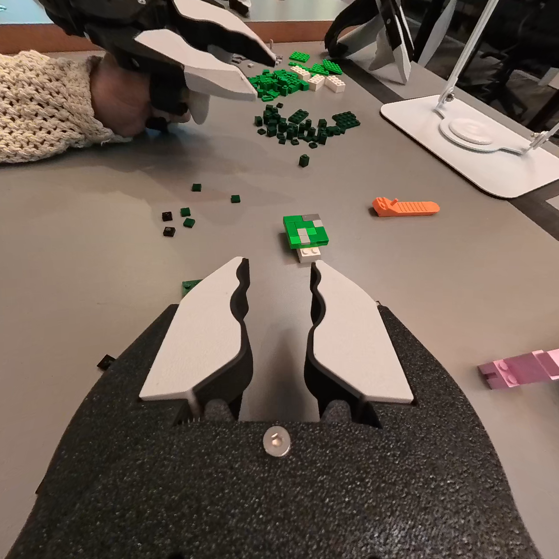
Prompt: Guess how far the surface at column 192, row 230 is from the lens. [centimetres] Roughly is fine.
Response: Approximately 21 centimetres.

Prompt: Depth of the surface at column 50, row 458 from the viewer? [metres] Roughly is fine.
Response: Approximately 0.12 metres.

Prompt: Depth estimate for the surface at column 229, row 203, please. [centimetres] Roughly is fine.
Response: Approximately 23 centimetres.

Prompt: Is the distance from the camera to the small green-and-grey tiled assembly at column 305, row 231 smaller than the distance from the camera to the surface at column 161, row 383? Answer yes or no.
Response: No.

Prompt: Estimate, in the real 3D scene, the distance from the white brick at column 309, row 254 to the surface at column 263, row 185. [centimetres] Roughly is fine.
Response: Approximately 11 centimetres.

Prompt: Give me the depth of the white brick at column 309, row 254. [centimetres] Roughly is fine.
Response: Approximately 19 centimetres.

